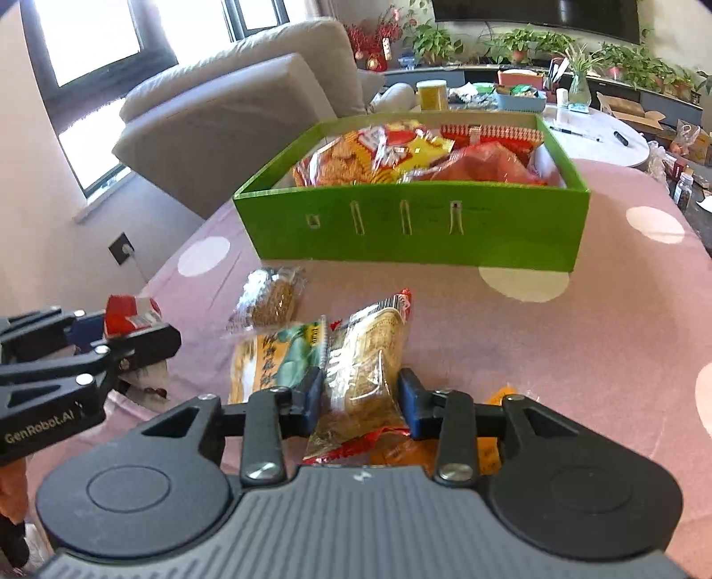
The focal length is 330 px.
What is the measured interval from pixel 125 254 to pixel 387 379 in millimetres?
1156

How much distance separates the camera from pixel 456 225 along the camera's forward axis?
216mm

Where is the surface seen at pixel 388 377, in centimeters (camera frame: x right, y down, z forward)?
(1.1, 3.1, 12.3)

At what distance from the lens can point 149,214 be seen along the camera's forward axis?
3.295ft

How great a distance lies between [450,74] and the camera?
1.795 metres

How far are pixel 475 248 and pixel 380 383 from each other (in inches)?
5.71

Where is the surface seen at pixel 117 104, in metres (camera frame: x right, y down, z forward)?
(-0.925, -0.724, 0.840)

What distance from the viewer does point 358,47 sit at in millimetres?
1826

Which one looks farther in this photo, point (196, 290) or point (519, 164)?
point (196, 290)

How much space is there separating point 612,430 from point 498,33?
256.0 centimetres

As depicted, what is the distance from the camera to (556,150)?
0.769ft

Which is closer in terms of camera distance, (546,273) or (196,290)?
(546,273)

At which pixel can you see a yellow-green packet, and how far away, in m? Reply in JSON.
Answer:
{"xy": [272, 361], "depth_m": 0.185}

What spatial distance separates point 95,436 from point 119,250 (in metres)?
0.966

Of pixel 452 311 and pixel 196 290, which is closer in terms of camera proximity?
pixel 452 311

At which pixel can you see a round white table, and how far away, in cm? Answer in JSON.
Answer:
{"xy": [592, 129], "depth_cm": 67.2}

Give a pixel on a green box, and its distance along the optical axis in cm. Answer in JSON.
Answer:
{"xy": [410, 236], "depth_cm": 23.6}

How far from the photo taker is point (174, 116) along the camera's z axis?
49.1 cm

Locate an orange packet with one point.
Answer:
(494, 441)

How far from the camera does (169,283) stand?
312 millimetres

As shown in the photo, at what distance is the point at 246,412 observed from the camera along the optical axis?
8.2cm

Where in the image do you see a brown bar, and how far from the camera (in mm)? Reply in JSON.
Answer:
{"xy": [272, 299], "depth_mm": 228}
